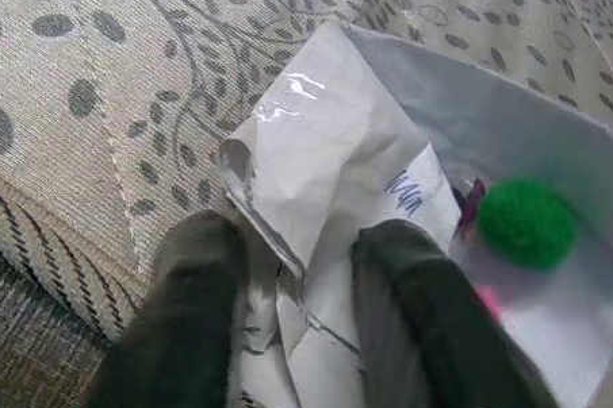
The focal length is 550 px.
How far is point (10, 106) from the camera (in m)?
0.097
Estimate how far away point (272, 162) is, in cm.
10.9
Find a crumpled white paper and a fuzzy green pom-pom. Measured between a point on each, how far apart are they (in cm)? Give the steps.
Crumpled white paper: pixel (361, 208), depth ~ 11.4 cm
Fuzzy green pom-pom: pixel (527, 223), depth ~ 10.4 cm
Offset across the image ~ 3.0 cm
Depth offset = 11.4 - 10.4 = 1.0 cm
Total distance = sqrt(offset across the image**2 + depth offset**2) = sqrt(3.0**2 + 1.0**2) = 3.2 cm
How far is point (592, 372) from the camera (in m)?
0.105
